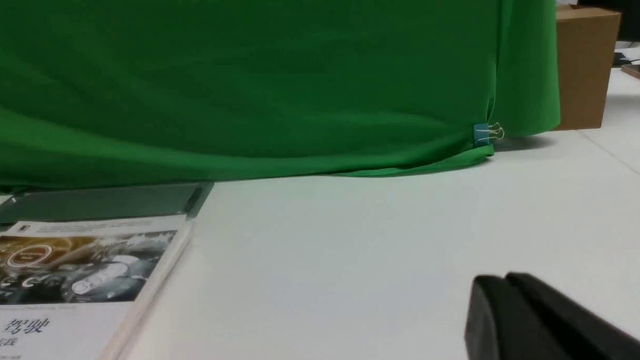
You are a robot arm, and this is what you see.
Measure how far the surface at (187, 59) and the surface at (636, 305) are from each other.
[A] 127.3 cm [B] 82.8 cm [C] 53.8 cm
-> [C]
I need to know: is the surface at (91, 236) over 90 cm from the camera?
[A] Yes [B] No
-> [B]
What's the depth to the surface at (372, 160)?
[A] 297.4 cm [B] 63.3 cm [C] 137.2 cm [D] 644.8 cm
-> [B]
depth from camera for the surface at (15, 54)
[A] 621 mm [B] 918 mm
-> [A]
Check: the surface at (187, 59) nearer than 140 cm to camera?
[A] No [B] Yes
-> [B]
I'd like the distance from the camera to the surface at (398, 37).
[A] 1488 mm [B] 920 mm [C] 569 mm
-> [C]
